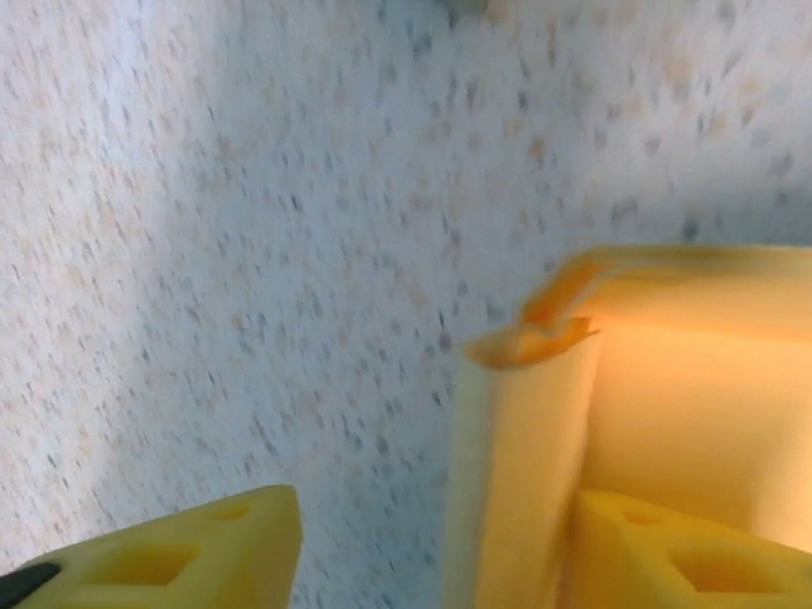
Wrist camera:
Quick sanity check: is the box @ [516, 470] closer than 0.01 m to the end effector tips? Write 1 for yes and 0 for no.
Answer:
0
